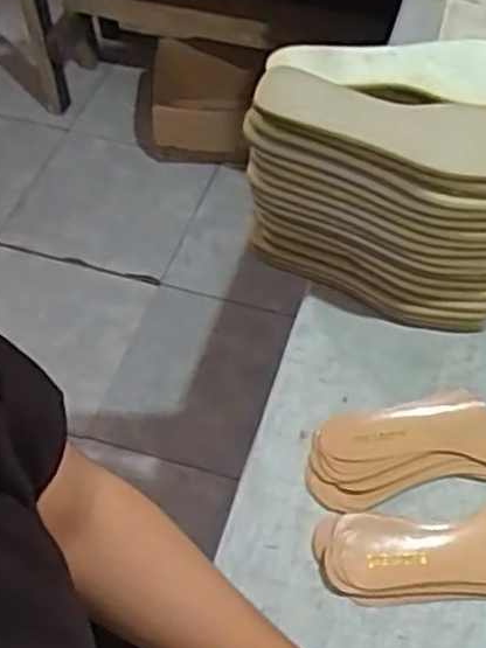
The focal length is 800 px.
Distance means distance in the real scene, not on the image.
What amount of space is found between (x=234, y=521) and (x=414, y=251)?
0.915 feet

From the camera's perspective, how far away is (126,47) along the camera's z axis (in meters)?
2.213

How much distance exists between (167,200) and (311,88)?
1290mm

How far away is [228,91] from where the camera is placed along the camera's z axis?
2053 millimetres

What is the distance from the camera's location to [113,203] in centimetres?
195.1

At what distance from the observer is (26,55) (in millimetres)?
2221

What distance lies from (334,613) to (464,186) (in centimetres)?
34.3

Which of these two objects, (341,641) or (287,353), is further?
(287,353)

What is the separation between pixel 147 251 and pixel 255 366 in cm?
41.7

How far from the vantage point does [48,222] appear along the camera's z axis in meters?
1.952

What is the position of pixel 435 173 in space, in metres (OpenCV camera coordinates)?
(0.149, -0.116, 0.624)

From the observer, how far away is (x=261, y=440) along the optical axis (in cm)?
67.8

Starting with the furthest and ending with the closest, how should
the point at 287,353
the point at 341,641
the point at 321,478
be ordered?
the point at 287,353 > the point at 321,478 > the point at 341,641

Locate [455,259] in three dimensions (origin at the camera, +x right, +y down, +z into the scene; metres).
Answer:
(0.184, -0.055, 0.694)

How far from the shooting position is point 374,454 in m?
0.667

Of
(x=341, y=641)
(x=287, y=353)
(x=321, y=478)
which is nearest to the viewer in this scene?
(x=341, y=641)

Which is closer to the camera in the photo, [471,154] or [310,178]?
[471,154]

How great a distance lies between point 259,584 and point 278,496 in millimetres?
77

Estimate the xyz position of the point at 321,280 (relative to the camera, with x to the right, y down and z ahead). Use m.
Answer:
(0.077, -0.041, 0.779)

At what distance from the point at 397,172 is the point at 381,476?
0.248m

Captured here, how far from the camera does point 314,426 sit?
2.247 ft

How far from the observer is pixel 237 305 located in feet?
5.767

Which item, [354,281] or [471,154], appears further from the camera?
[354,281]
